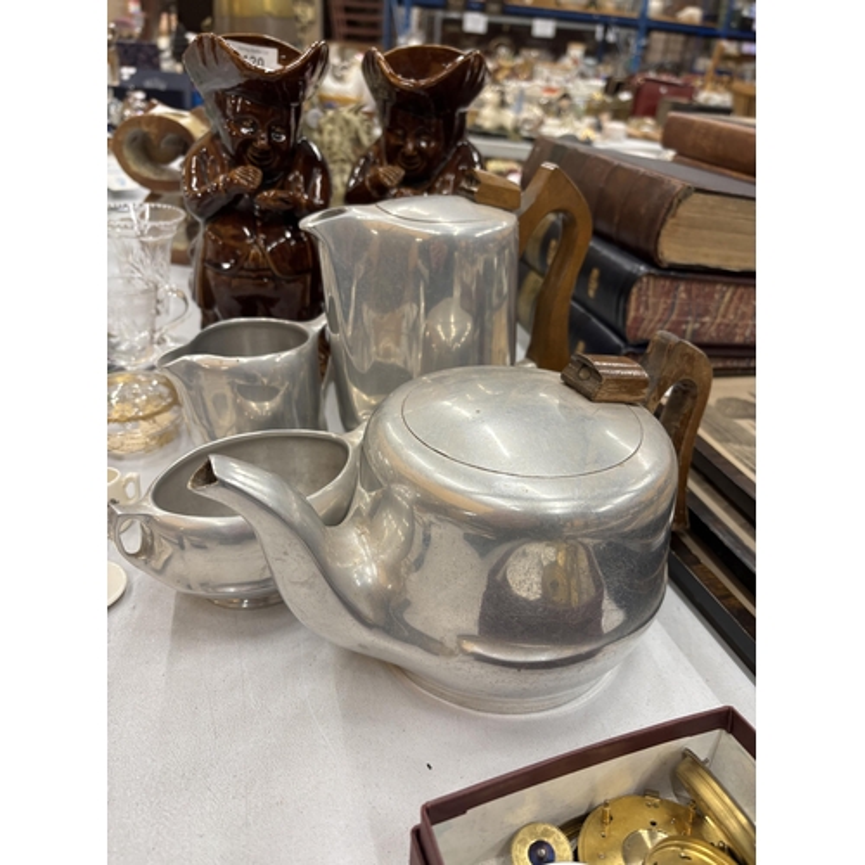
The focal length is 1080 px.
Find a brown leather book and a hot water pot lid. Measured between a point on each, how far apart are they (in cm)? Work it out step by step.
Brown leather book: pixel (658, 205), depth ≈ 75.4 cm
Hot water pot lid: pixel (518, 422), depth ≈ 53.1 cm
Difference in the image plane ≈ 19.3 cm
Depth difference = 75.4 − 53.1 = 22.3 cm
Total distance = √(difference in the image plane² + depth difference²) = √(19.3² + 22.3²) = 29.5 cm
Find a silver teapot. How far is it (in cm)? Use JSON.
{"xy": [495, 526], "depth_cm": 50.1}
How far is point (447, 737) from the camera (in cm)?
56.0
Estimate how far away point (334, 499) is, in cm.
57.6
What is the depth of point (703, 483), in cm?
72.3
